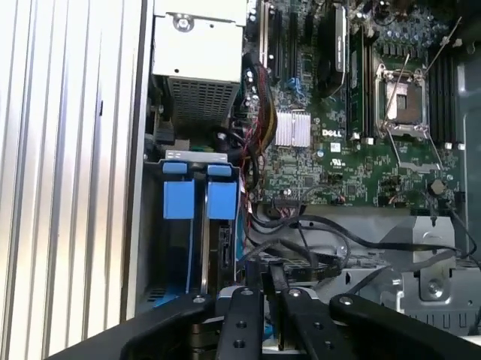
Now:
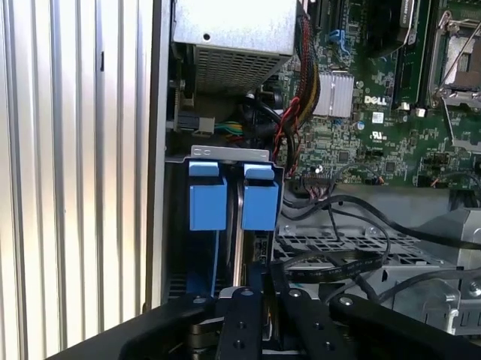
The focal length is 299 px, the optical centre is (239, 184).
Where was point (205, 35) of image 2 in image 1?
[176, 70]
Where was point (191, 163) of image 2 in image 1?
[164, 164]
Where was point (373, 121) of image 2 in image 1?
[332, 150]
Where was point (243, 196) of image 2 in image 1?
[208, 192]
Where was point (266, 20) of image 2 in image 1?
[220, 59]
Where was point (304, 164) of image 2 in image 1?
[273, 188]
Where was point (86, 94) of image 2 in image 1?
[85, 133]
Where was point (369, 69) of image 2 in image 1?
[323, 108]
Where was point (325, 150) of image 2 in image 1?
[292, 175]
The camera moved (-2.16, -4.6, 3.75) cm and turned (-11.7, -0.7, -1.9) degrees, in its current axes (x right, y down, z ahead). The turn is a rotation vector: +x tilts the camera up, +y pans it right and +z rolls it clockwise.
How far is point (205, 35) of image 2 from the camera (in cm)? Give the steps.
Same point in image 1: (176, 70)
Lens distortion: small
Without the rotation = (176, 70) rotated by (11.7, 0.7, 1.9) degrees = (178, -9)
Parallax in y = -9 - 35 = -44 px
Pixels from centre = -9 - 184 = -193 px
Depth = (focal length × move down - pixels from centre × move ahead) / parallax = (299 × (-4.6) - (-193) × 3.75) / (-44) = (-1375.4 - (-723.75)) / (-44) = -651.65 / (-44) = 14.8 cm
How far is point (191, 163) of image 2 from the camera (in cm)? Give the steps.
Same point in image 1: (164, 164)
Lens distortion: small
Without the rotation = (164, 164) rotated by (11.7, 0.7, 1.9) degrees = (167, 99)
Parallax in y = 99 - 163 = -64 px
Pixels from centre = 99 - 184 = -85 px
Depth = (focal length × move down - pixels from centre × move ahead) / parallax = (299 × (-4.6) - (-85) × 3.75) / (-64) = (-1375.4 - (-318.75)) / (-64) = -1056.65 / (-64) = 16.5 cm
